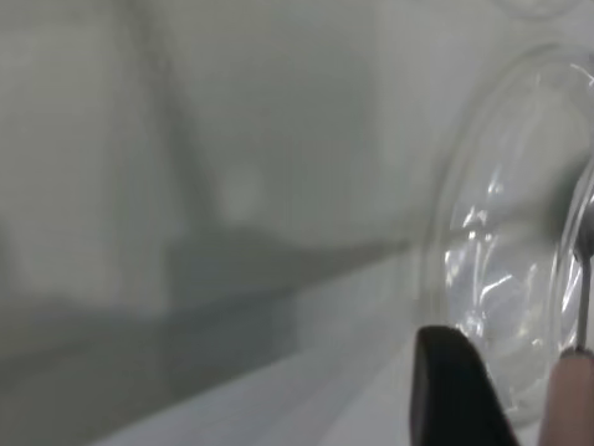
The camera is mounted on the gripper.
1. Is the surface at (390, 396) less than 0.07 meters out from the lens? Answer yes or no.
No.
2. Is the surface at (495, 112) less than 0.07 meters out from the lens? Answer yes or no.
No.
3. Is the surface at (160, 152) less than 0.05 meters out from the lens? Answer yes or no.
No.
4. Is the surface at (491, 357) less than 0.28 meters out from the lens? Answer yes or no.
Yes.
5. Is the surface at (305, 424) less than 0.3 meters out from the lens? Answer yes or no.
Yes.
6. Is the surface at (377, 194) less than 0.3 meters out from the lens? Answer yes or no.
Yes.
